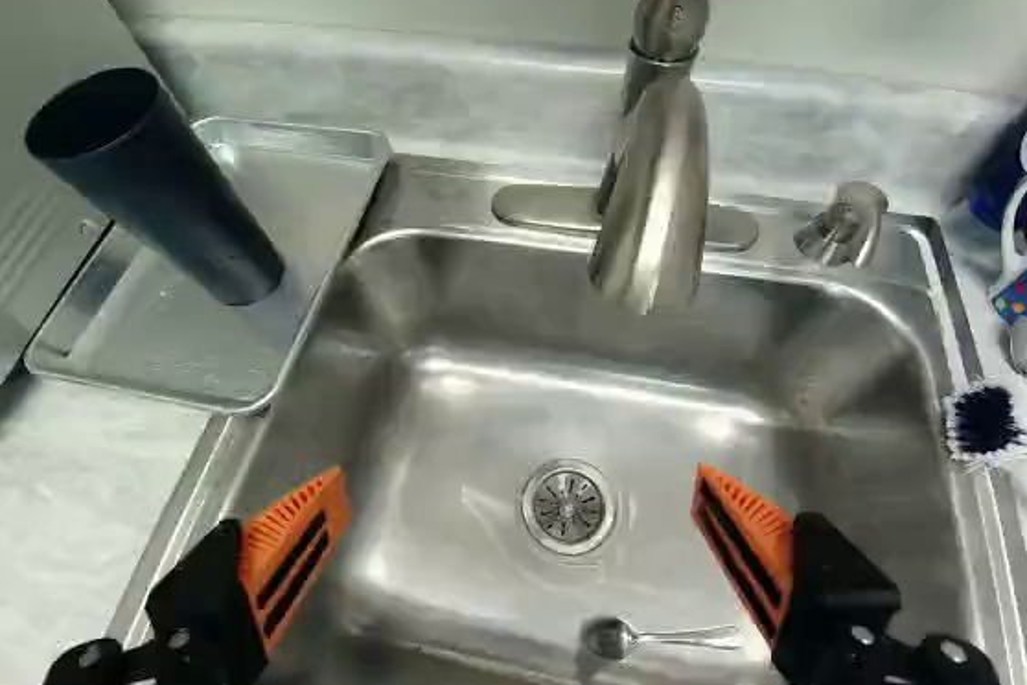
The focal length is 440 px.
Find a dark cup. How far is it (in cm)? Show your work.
Position in the image: (166, 192)
Endpoints: (132, 230), (202, 145)
Span in the image = sqrt((202 - 132)^2 + (230 - 145)^2) = 110 px
True span ≈ 7.8 cm
Depth = focal length * true span / span in the image = 440 * 7.8 / 110 = 31.2 cm
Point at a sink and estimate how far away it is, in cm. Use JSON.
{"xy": [437, 490], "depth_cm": 54.4}
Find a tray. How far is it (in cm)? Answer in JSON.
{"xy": [166, 339], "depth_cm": 39.2}
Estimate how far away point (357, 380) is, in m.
0.49
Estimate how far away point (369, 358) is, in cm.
50.4
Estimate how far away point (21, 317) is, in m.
0.35
